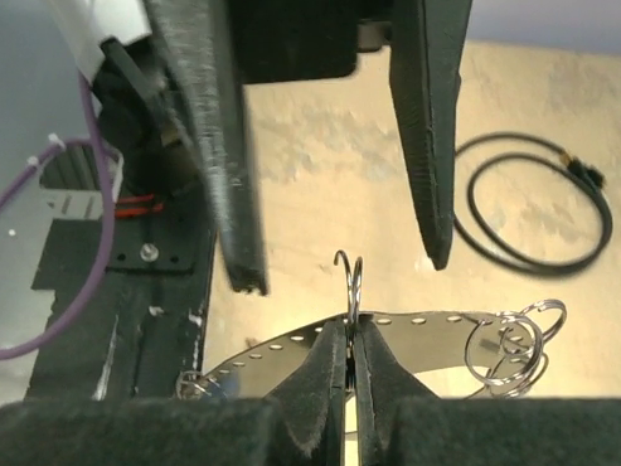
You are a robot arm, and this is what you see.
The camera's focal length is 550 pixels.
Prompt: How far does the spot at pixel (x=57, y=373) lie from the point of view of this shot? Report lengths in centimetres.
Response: About 39.3 centimetres.

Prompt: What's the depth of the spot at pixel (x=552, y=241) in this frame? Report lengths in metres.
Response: About 0.500 metres.

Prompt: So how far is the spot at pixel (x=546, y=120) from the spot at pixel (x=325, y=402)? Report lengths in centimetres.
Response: About 59.9 centimetres.

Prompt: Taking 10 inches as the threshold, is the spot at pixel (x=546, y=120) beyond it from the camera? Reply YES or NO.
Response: YES.

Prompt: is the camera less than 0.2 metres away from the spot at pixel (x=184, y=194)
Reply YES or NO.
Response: NO.

